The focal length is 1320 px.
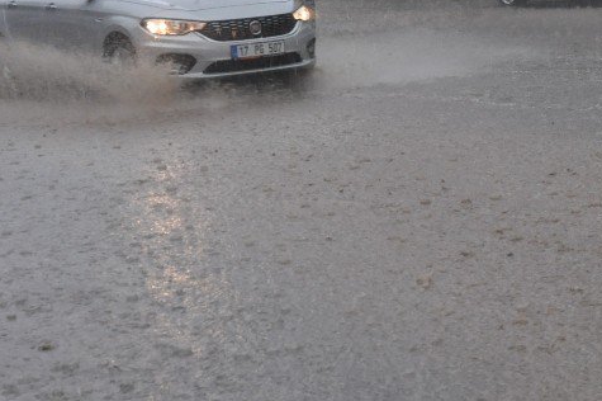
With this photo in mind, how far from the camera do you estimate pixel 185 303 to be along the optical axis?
18.8ft

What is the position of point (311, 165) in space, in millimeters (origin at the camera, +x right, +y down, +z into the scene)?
(65, -224, 8479)

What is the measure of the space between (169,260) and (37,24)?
7.16 m

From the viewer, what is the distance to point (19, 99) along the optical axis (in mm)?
12815

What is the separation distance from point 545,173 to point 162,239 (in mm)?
2314

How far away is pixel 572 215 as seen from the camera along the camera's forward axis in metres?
6.69

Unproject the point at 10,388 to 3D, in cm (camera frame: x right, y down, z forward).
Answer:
(-104, 67, 483)

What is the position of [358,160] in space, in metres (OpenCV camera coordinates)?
(0.37, -0.26, 8.51)

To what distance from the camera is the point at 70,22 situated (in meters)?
12.5

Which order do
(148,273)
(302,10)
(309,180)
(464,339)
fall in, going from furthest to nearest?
(302,10), (309,180), (148,273), (464,339)

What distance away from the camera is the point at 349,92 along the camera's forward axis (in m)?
11.6

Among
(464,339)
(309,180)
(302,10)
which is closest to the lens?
(464,339)

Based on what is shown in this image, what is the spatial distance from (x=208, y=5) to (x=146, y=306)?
6.33m

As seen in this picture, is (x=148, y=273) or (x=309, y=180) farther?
(x=309, y=180)

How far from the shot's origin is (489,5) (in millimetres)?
20744

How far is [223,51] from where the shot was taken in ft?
37.5

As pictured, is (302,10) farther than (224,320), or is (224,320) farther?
(302,10)

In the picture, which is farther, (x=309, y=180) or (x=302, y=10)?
(x=302, y=10)

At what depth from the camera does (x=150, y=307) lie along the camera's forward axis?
5.71m

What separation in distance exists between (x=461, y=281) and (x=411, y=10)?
15.4m

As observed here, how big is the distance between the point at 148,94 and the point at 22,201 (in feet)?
12.0

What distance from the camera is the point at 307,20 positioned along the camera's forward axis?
1223 centimetres

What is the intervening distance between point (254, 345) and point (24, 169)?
4371 mm
